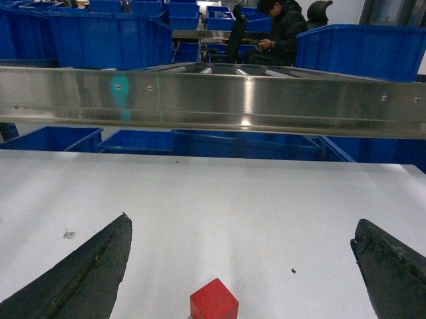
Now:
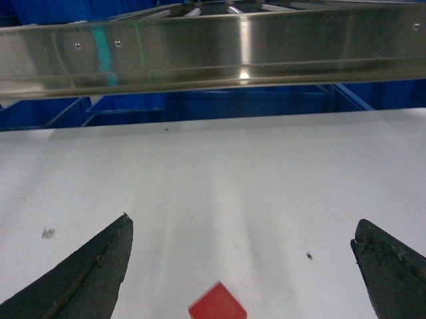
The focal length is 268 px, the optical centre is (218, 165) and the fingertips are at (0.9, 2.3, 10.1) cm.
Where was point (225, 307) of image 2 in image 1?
[222, 297]
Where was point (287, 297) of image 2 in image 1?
[272, 301]
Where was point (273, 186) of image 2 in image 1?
[266, 214]
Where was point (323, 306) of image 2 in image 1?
[303, 310]
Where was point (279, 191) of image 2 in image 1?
[271, 218]
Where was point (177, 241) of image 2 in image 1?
[181, 250]
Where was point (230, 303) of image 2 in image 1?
[225, 292]
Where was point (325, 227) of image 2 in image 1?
[309, 250]
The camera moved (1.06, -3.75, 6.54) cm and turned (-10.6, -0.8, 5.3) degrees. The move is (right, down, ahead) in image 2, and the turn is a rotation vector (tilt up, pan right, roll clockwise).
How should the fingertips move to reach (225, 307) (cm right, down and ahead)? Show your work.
Same point in image 1: (222, 297)
Lens distortion: small
Corrected for the turn = (222, 297) rotated by (10.6, 0.8, -5.3) degrees = (235, 239)
Disparity in y = 239 - 307 = -68 px
Pixels from centre = 239 - 165 = 74 px
Depth = (focal length * move down - pixels from centre * move ahead) / disparity = (268 * (-3.75) - 74 * 6.54) / (-68) = (-1005 - 483.96) / (-68) = -1488.96 / (-68) = 21.9 cm
Right of the camera: about 0.6 cm
Down from the camera: about 11.8 cm
Offset = (right, down, depth) - fingertips = (0.6, 11.8, 21.9) - (0.9, 2.3, 10.1) = (-0.3, 9.5, 11.8) cm
Would closing now pinch that exact spot? no
